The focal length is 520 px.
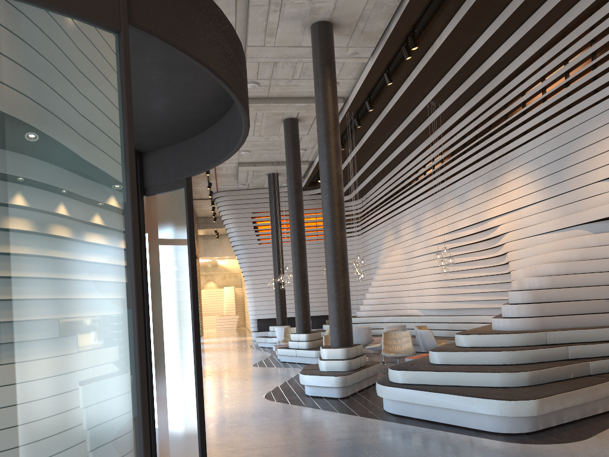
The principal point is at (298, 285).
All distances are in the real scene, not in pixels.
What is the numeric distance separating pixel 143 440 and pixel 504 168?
9438mm

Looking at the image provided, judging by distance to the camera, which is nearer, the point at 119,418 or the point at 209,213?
the point at 119,418

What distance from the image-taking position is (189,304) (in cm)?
398

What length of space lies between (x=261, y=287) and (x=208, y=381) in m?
11.1

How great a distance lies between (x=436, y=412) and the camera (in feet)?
19.5

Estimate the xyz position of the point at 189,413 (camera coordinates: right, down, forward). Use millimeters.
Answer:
(-830, 979, 3994)

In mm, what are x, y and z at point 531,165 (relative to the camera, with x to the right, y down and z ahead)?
(3913, -2007, 8807)

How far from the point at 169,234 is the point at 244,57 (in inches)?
68.5

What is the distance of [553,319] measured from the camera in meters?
6.88

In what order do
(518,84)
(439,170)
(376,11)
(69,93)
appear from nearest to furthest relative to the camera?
(69,93) → (376,11) → (518,84) → (439,170)

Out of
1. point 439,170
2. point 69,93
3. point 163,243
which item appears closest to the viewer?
point 69,93

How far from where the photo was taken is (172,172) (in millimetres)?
4023

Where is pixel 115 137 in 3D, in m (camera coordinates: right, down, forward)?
(-0.60, -0.48, 1.71)

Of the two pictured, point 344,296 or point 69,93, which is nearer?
point 69,93

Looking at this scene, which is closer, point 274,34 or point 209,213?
point 274,34

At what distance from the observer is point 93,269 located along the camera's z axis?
1.62m

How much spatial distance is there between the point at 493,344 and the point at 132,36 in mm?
5713

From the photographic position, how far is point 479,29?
8.64 metres

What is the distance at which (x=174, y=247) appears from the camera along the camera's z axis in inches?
160

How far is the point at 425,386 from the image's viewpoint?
6238 millimetres

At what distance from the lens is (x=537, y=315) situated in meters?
6.95

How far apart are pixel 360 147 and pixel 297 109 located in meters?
3.14

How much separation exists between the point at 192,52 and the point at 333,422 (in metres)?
5.02
